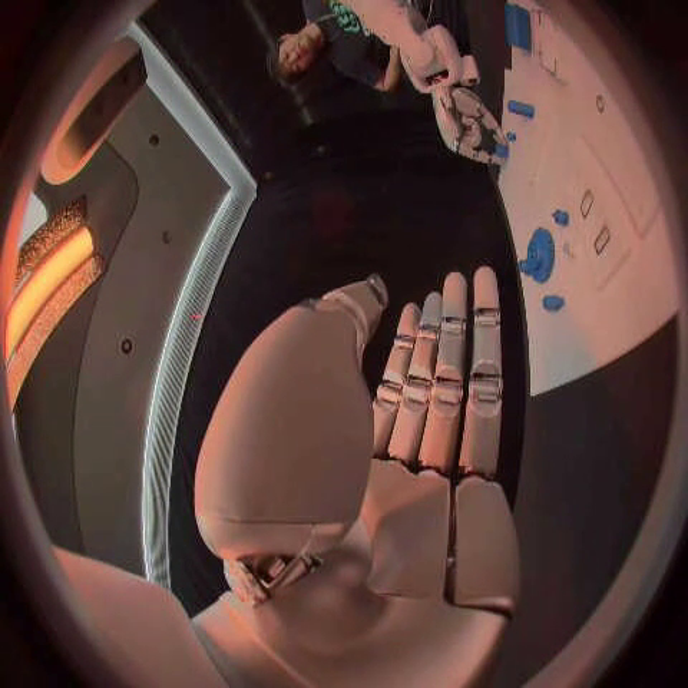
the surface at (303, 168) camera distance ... 128.0 cm.
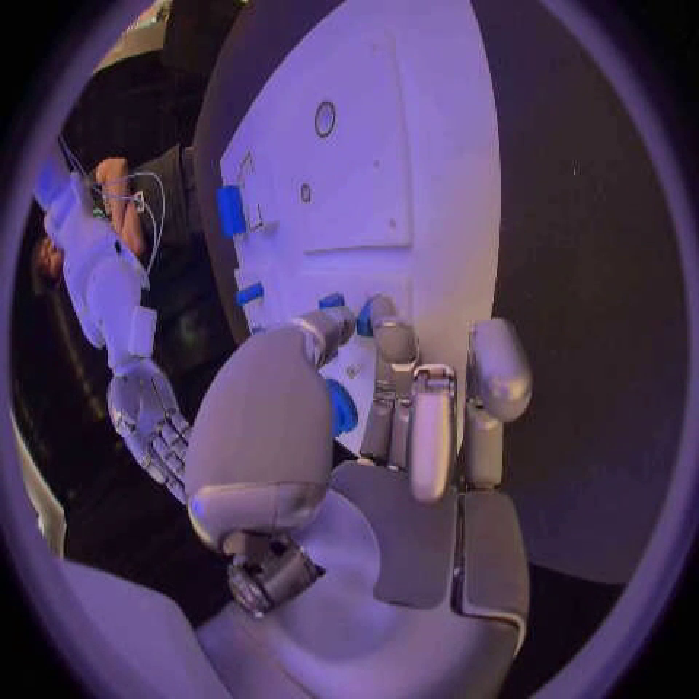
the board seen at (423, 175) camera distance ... 8.5 cm.
